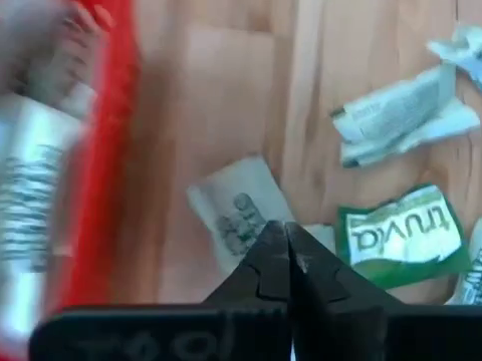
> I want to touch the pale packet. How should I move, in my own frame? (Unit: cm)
2.0 cm left, 0.0 cm up, 2.4 cm forward
